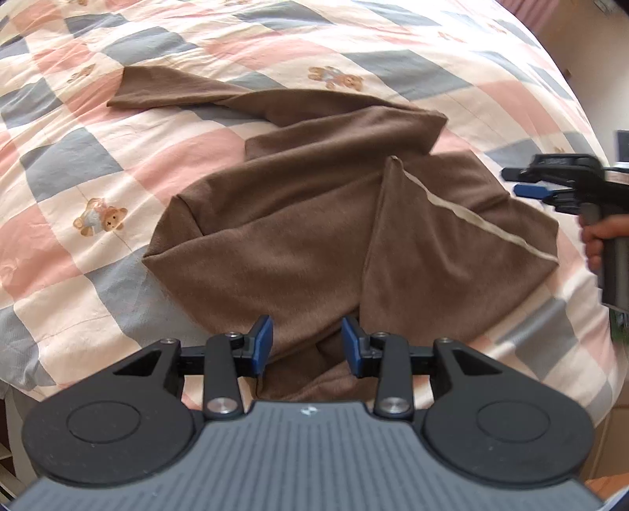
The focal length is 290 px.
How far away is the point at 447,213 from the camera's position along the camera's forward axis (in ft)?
1.026

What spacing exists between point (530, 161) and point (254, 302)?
0.496m

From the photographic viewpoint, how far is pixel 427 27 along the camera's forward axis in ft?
1.606

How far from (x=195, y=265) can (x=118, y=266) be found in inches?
3.96

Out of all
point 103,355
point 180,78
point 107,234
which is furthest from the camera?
point 180,78

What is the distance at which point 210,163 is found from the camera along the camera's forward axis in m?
0.308

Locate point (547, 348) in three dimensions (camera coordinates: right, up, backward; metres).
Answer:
(0.329, -0.134, -0.290)

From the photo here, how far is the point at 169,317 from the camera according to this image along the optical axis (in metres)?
0.253

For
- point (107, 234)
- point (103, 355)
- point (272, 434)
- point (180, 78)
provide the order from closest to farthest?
point (272, 434) < point (103, 355) < point (107, 234) < point (180, 78)

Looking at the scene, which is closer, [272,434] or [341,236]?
[272,434]

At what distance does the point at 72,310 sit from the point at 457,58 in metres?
0.718

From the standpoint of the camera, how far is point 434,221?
0.308 metres

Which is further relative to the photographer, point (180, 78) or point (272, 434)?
point (180, 78)

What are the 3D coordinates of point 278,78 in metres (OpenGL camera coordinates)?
(-0.044, 0.252, -0.374)

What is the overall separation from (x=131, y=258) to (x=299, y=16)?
0.534 m

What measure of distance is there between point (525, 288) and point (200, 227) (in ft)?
1.276

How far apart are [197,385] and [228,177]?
0.645ft

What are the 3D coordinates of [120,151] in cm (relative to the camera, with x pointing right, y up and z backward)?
(-24.3, 12.9, -30.5)

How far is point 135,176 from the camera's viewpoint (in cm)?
29.6

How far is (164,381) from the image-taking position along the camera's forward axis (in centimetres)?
6.9

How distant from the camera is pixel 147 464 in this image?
0.039 metres

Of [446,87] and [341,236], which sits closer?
[341,236]

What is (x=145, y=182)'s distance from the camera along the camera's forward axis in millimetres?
294
